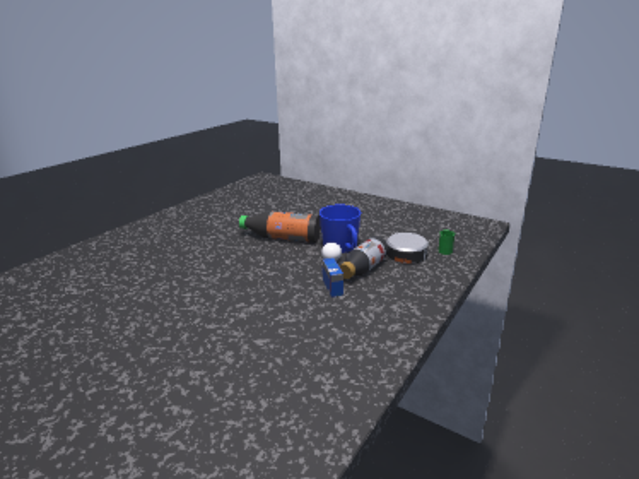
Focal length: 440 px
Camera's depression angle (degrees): 26
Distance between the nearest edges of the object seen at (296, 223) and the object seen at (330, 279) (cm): 13.8
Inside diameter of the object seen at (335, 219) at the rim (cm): 8.3
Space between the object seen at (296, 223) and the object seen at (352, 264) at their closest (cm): 11.3
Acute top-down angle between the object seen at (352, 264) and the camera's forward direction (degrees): 38
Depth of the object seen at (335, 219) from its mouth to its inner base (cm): 7.3
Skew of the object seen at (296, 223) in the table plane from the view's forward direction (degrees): 75
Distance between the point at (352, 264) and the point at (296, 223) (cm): 19.6
